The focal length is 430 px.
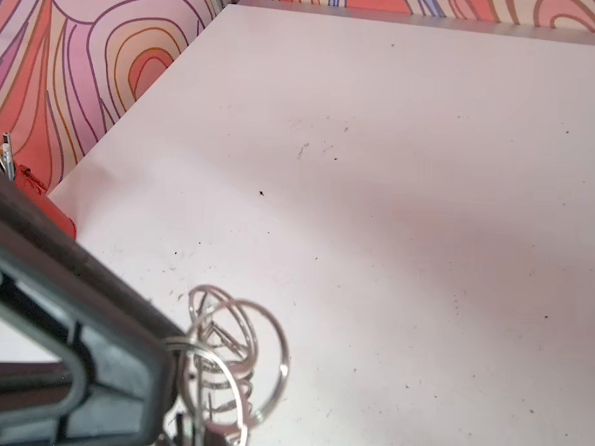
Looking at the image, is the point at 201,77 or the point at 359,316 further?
the point at 201,77

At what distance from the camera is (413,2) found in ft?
1.962

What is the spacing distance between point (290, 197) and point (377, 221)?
0.092m

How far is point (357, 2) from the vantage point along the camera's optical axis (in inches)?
25.29

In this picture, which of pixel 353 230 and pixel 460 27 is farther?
pixel 460 27

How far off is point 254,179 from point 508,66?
276 mm

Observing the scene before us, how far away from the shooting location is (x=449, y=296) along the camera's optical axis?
38.3 cm

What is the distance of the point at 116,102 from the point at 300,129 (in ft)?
1.127

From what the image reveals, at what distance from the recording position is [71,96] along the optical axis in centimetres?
60.3

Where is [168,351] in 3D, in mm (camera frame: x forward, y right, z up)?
(74, -23, -21)

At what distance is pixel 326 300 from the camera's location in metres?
0.400

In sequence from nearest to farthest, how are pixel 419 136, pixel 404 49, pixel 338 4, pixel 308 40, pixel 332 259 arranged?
1. pixel 332 259
2. pixel 419 136
3. pixel 404 49
4. pixel 308 40
5. pixel 338 4

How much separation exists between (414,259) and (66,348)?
36.5 centimetres

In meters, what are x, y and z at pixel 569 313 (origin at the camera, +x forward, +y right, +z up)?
(0.361, 0.181, -0.058)

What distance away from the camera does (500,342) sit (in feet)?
1.172

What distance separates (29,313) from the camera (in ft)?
0.211

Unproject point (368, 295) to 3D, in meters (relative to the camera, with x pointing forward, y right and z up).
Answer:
(0.395, 0.054, -0.057)

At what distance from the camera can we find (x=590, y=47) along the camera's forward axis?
494mm

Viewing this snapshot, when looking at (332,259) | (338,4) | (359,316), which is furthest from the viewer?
(338,4)

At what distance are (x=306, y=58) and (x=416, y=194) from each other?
25.9 cm

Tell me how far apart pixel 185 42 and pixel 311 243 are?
1.593 ft

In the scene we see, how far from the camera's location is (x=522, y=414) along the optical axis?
1.085 ft

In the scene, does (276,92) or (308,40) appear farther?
(308,40)
